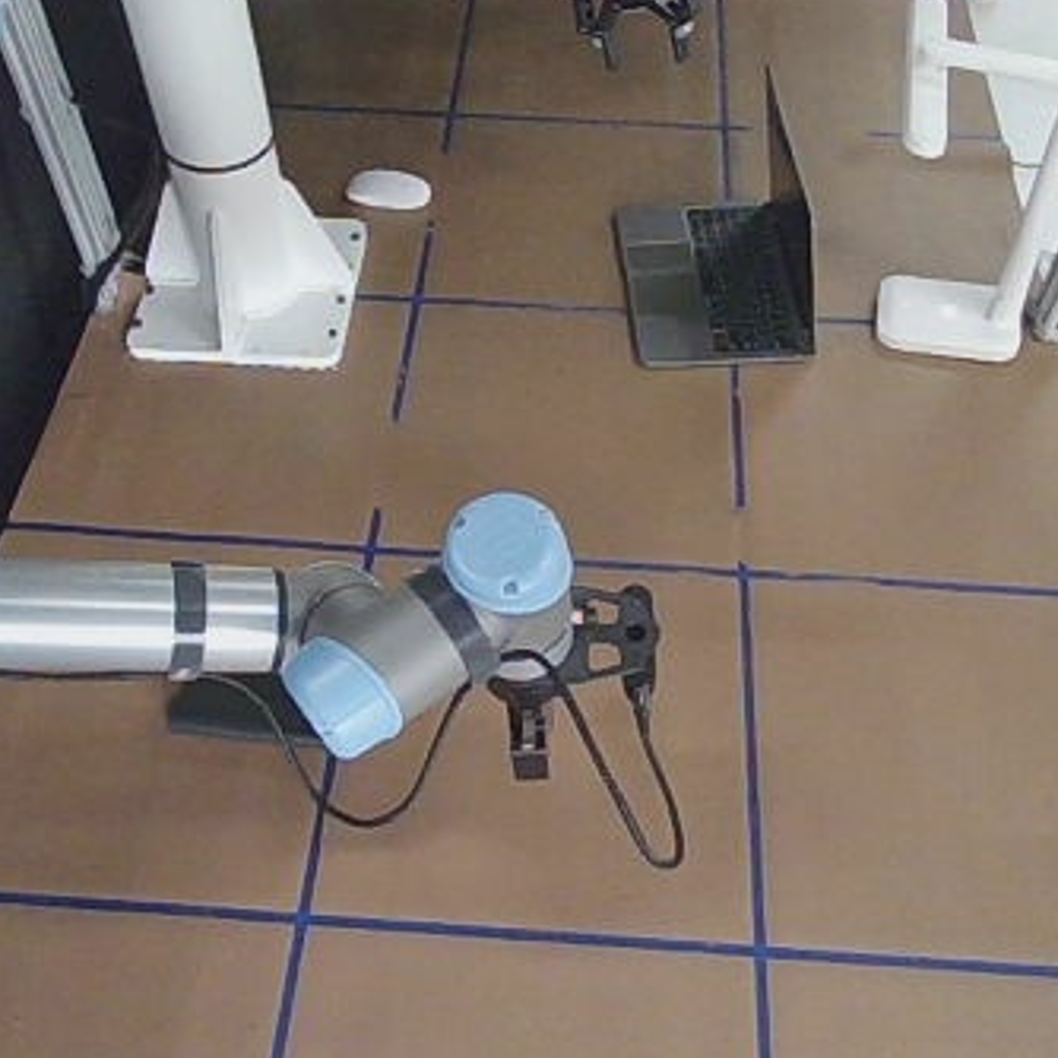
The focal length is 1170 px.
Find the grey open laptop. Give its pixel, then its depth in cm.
(736, 280), 149.5 cm
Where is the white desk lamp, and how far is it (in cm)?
(926, 318), 143.4 cm
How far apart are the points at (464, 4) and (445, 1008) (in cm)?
158.1
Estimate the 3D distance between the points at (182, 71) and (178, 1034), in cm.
92.4
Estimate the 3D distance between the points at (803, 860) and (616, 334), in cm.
69.3
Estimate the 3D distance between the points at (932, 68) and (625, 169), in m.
0.54
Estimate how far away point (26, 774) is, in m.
1.10
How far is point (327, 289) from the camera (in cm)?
145.5
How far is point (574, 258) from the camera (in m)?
1.52
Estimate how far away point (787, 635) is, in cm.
119.1
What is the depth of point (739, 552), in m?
1.25
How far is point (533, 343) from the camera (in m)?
1.43
